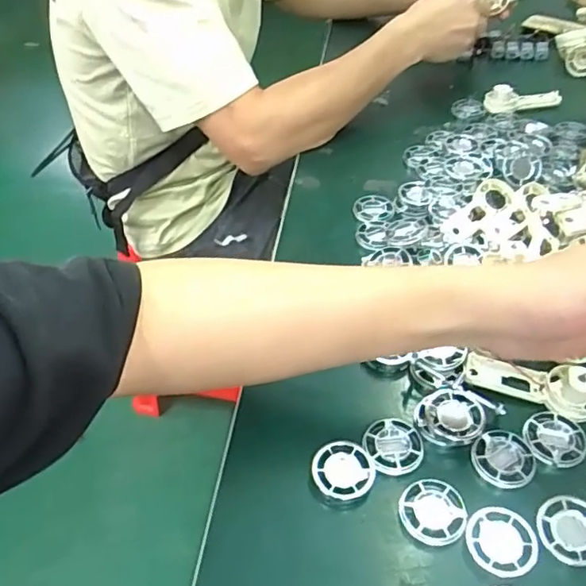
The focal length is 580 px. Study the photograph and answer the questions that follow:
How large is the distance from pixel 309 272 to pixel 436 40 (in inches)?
17.99

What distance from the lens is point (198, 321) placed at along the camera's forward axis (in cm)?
33.9

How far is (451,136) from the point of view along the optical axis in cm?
65.2

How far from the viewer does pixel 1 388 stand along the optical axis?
260mm

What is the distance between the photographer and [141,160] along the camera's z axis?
83.3cm

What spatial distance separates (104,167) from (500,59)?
1.960 feet

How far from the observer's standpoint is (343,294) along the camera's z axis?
34.0cm

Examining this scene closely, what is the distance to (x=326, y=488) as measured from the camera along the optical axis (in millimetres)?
364

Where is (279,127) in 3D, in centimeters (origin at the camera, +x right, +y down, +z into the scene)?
(-1.4, -18.0, 62.9)

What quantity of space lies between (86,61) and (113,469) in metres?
0.848

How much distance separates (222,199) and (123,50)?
0.277 metres

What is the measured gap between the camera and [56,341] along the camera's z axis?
0.929 feet

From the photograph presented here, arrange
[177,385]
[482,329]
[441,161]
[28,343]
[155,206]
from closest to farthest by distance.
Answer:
[28,343]
[482,329]
[177,385]
[441,161]
[155,206]

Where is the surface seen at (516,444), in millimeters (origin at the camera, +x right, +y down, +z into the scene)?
(148, 100, 383)

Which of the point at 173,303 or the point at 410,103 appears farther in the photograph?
the point at 410,103

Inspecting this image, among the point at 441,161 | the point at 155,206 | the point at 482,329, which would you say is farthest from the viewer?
the point at 155,206

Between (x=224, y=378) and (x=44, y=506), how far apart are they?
1.018 meters

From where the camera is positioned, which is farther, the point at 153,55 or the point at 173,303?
the point at 153,55

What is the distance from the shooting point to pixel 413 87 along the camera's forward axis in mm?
786

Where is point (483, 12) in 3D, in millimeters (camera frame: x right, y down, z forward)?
(231, -341, 702)

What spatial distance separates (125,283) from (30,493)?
1069 mm

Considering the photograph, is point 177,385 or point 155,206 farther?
point 155,206

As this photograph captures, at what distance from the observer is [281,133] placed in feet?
2.081
